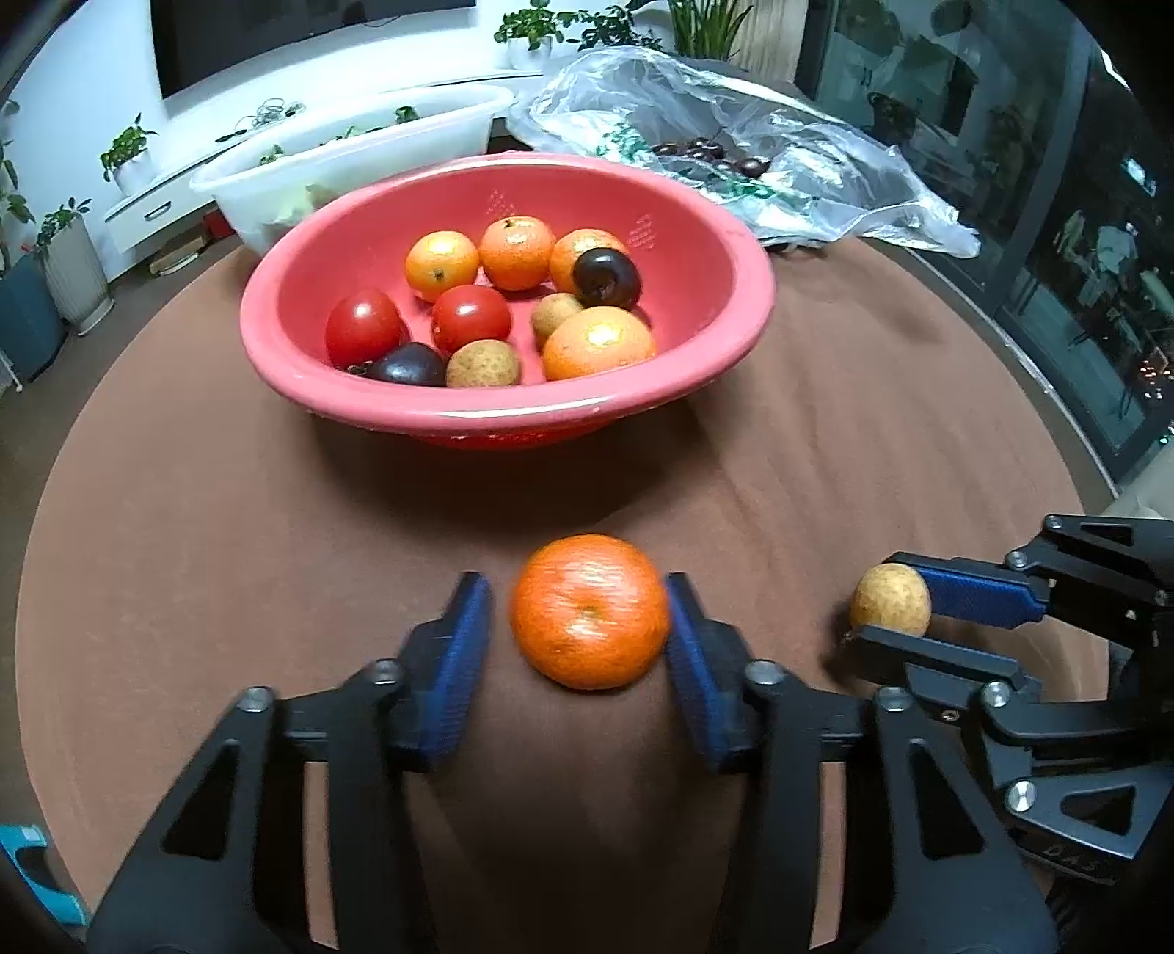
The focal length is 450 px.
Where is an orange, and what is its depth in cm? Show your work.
Pixel: (588, 614)
Endpoints: (511, 612), (668, 612)
Size in the image = 668 - 511 = 157 px
Real size ≈ 4.2 cm
Depth = focal length × real size / size in the image = 450 × 4.2 / 157 = 12.0 cm
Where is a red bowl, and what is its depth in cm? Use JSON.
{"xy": [706, 276], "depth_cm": 17.9}
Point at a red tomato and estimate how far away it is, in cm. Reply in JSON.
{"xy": [365, 326], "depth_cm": 16.2}
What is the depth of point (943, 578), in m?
0.115
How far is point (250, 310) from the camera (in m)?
0.129
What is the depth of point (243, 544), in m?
0.144
